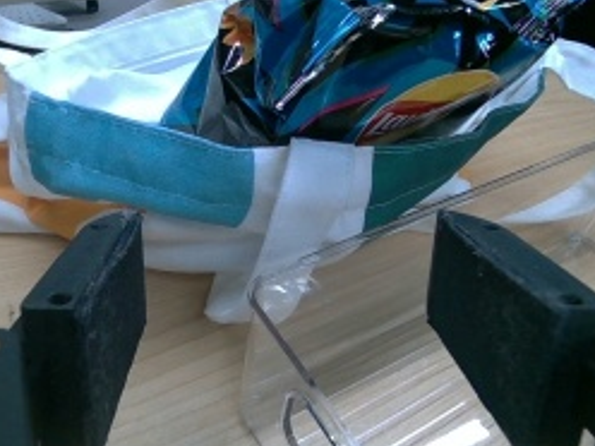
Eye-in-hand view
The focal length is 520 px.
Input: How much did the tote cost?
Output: The photo doesn't show what the tote cost.
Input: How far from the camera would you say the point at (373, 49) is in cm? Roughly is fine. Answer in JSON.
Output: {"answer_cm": 17}
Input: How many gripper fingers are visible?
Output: Two.
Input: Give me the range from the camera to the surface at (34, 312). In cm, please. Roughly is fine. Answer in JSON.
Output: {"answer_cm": 6}
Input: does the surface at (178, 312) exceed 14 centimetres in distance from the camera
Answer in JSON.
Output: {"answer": true}
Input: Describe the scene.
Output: A white fabric tote with teal and green trim lies on a light wooden surface, with a shiny blue crisp bag in its opening. In front of it is a clear plastic container with a cut-out handle. Two black gripper fingers reach in from the left and right.
